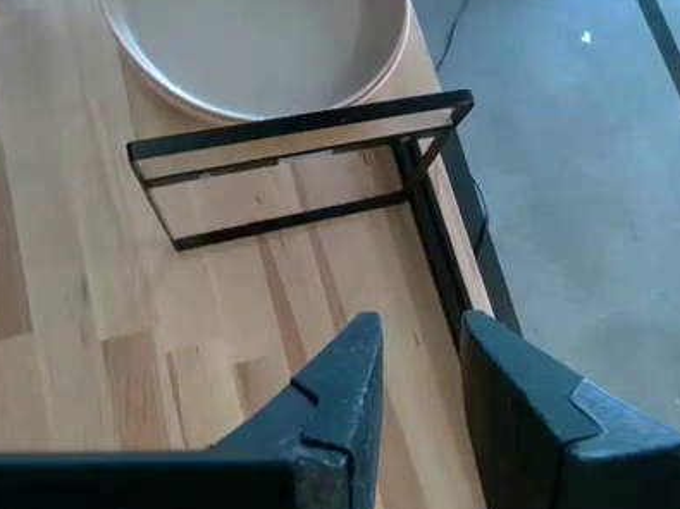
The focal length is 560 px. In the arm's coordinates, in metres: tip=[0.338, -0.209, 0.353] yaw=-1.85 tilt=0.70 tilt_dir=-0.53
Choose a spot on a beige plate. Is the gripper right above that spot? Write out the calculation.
Beige plate: pixel (255, 14)
Going straight down, the gripper lands at: (293, 402)
Gap right in the picture ≈ -0.047 m
Gap up in the picture ≈ 0.236 m
Picture right, in the arm's axes = (cos(yaw), sin(yaw)) = (cos(-1.85), sin(-1.85)) = (-0.276, -0.961)
Picture up, in the arm's axes = (-sin(yaw), cos(yaw)) = (0.961, -0.276)
Move = gap right × picture right + gap up × picture up = -0.047 × (-0.276, -0.961) + 0.236 × (0.961, -0.276) = (0.240, -0.020) m
New position = tip + move = (0.338, -0.209) + (0.240, -0.020) = (0.578, -0.229) m
Distance to move = √(0.240² + (-0.020)²) = 0.241 m
Lined up (within 0.02 m)? 0.241 ≥ 0.02, so no
